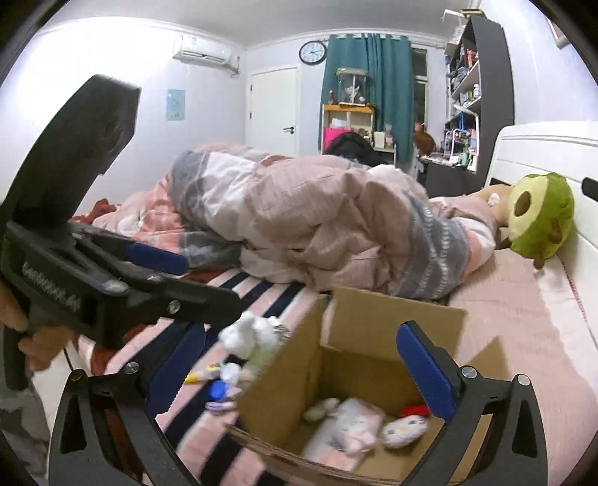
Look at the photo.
Q: Is the open cardboard box at (284, 374) less than 300mm out from the lens? Reply YES or NO.
A: YES
Q: Pick the farther one: the red bow at (415, 411) or pixel (175, 114).
A: pixel (175, 114)
Q: 100mm: is the pale pink plush at (348, 426) farther than that from the camera? Reply YES or NO.
A: YES
Q: Out of pixel (237, 369) and pixel (168, 390), which is closer in?
A: pixel (168, 390)
Q: Of pixel (432, 190) and pixel (118, 226), which one is farther from the camera?
A: pixel (432, 190)
Q: How far does pixel (432, 190) sit from the open cardboard box at (284, 374)? No need to be exact.
A: 1434mm
Q: how far is it the pale pink plush at (348, 426) to the red bow at (415, 411)
No need to be exact.
A: 82mm
